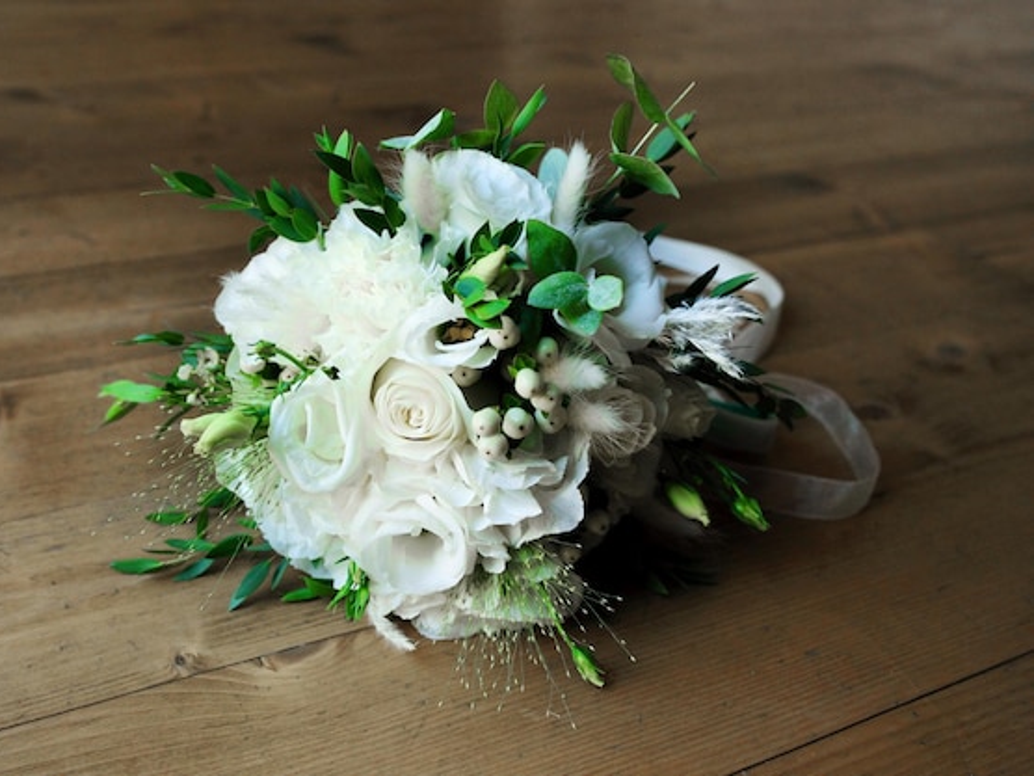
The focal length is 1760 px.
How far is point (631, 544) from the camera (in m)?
0.806
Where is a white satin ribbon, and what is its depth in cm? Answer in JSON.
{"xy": [808, 393], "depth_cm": 89.4}
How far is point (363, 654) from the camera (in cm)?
76.6
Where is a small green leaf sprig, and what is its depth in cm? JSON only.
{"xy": [209, 548], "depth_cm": 79.0}
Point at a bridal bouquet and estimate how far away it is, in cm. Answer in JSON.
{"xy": [454, 380], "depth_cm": 70.2}
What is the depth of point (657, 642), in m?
0.780
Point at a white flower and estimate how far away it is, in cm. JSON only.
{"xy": [328, 293], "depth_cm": 71.8}
